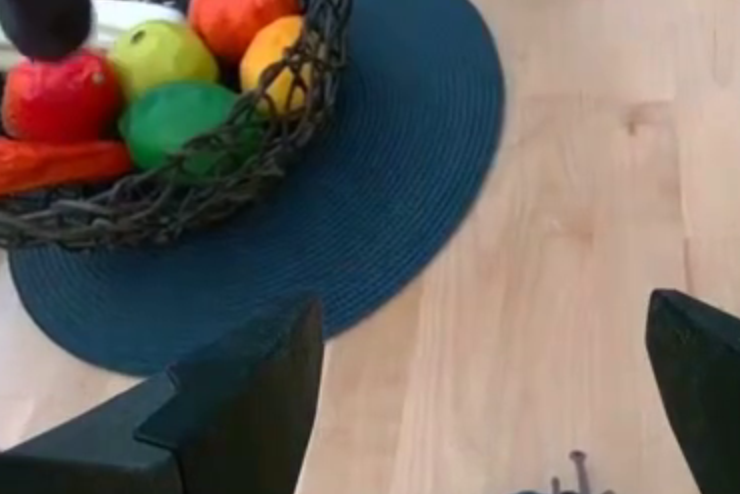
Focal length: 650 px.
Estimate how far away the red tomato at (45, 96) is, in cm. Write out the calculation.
True size ≈ 6.8 cm
Opposite edges: (5, 96), (121, 96)
Size in pixels = 121 - 5 = 116 px
Distance from the camera = focal length * true size / size in pixels = 650 * 6.8 / 116 = 38.1 cm
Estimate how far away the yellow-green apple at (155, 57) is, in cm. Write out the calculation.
True size ≈ 6.2 cm
Opposite edges: (113, 67), (206, 46)
Size in pixels = sqrt((206 - 113)^2 + (67 - 46)^2) = 95 px
Distance from the camera = focal length * true size / size in pixels = 650 * 6.2 / 95 = 42.4 cm
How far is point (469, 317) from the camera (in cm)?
35.0
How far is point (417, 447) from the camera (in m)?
0.32
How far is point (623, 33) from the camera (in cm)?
43.2
